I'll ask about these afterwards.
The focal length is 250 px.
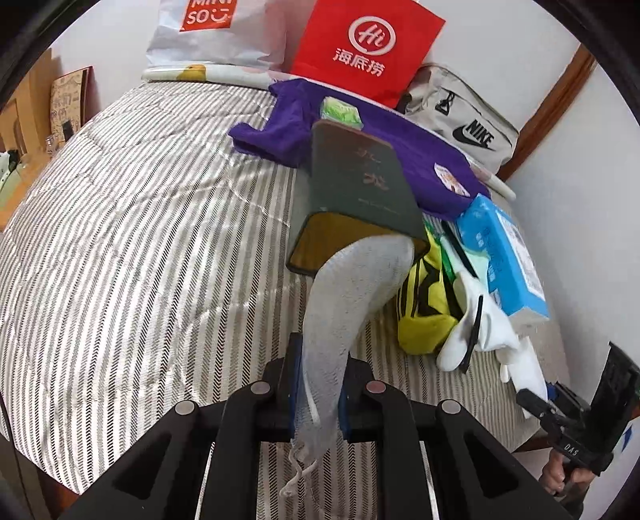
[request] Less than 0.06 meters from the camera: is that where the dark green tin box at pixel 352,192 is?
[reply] No.
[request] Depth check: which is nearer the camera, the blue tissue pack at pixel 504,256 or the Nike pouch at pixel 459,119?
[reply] blue tissue pack
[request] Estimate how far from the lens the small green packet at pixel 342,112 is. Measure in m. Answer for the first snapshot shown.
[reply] 0.280
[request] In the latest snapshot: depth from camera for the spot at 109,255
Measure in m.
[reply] 0.124
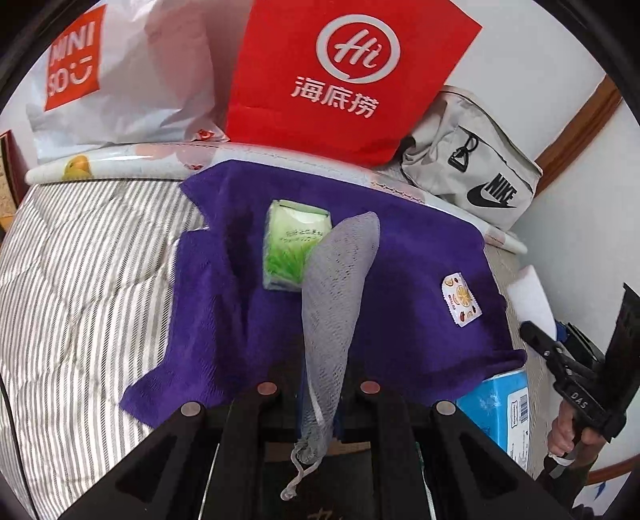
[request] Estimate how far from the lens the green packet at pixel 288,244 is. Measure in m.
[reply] 0.182
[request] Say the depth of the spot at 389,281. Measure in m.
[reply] 0.239
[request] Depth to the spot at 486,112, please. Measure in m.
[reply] 0.232
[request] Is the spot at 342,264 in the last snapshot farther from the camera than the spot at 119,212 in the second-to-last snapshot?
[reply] No.
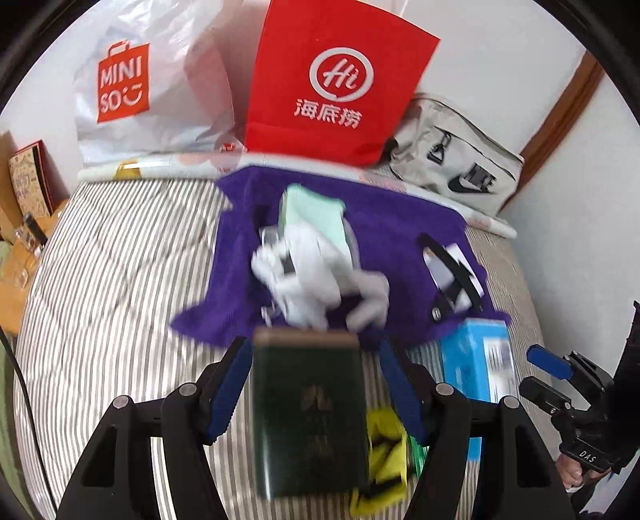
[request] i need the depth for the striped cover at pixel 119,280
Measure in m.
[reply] 0.198
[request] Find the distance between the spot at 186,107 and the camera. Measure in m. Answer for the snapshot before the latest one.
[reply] 0.180
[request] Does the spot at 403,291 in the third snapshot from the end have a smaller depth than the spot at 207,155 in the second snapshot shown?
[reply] Yes.
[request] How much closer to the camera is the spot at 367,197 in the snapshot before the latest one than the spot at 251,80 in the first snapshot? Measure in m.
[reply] 0.043
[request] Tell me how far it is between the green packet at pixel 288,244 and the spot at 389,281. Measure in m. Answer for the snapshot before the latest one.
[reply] 0.113
